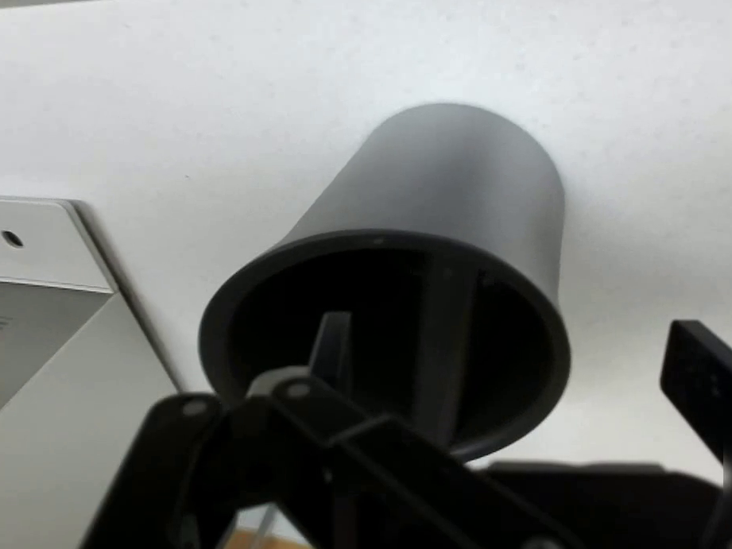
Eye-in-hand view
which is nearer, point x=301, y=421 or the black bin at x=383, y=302 Point x=301, y=421.
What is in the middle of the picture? A dark grey round container with a divider
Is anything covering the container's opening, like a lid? No, it has no lid and its mouth is open.
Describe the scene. A dark grey, rounded container with a divider inside sits on a white surface, its open end facing the camera. Black gripper parts reach in from the bottom and right edges. At the left is part of a flat white and grey item with a small hole in it.
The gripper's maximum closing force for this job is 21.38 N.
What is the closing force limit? The closing force limit is 21.38 N.
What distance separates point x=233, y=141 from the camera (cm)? 43 cm.
